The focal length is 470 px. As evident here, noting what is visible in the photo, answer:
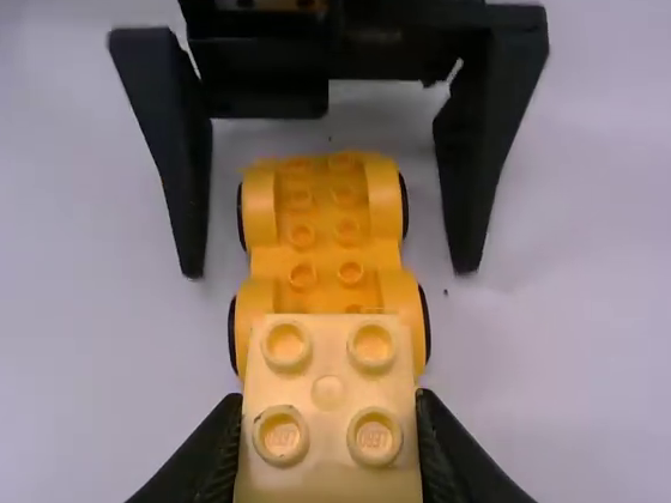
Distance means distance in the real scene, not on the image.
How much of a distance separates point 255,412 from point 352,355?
0.020 m

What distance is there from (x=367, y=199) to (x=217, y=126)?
9.8 cm

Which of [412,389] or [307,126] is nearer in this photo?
[412,389]

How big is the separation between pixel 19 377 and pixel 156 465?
61mm

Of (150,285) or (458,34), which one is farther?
(150,285)

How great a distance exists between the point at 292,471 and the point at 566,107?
0.214m

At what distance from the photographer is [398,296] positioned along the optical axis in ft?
0.456

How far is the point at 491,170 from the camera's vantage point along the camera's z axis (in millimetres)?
155

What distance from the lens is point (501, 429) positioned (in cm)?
14.9

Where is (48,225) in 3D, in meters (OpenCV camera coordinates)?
(-0.122, -0.011, 0.195)

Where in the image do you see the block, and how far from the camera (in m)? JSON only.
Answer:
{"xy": [328, 483], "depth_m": 0.079}

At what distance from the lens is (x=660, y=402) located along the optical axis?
0.152 metres

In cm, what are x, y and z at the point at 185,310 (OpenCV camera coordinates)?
(-5.6, 2.2, 17.3)

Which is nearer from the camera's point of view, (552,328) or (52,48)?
(552,328)

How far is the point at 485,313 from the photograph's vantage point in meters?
0.169

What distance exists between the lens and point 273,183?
0.162m

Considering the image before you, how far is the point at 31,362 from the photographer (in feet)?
0.536

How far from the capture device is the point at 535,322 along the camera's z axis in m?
0.167
